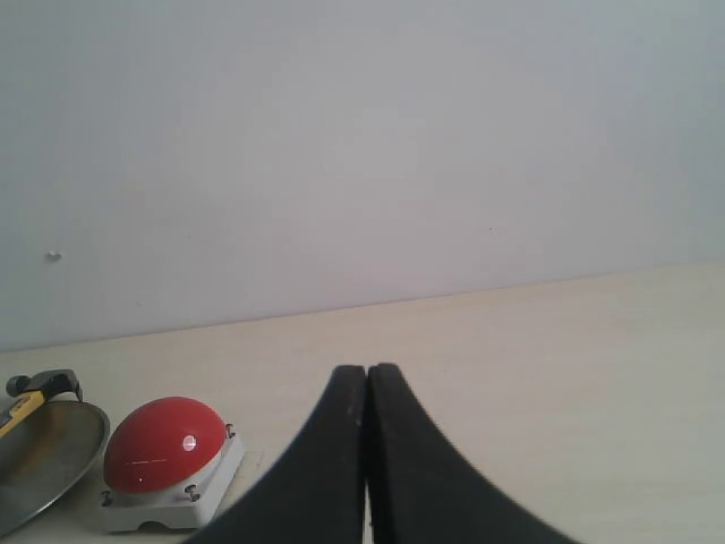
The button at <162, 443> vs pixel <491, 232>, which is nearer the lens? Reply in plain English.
Of pixel <491, 232> and the button at <162, 443>, the one nearer the lens is the button at <162, 443>.
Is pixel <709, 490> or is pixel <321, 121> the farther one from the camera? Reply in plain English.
Between pixel <709, 490> and pixel <321, 121>, the object deeper in the scene is pixel <321, 121>.
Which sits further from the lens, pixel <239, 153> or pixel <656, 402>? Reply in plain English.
Between pixel <239, 153> and pixel <656, 402>, the one that lies farther from the camera is pixel <239, 153>.
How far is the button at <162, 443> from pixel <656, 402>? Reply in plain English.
Measured in 3D, the distance from the button at <162, 443> to pixel <656, 402> is 38.4 centimeters.
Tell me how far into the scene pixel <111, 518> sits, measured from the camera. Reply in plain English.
From the lens, pixel <111, 518> is about 40.7 centimeters away.
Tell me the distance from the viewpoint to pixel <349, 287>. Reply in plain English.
The distance between the lens and pixel <349, 287> is 68.8 centimeters.
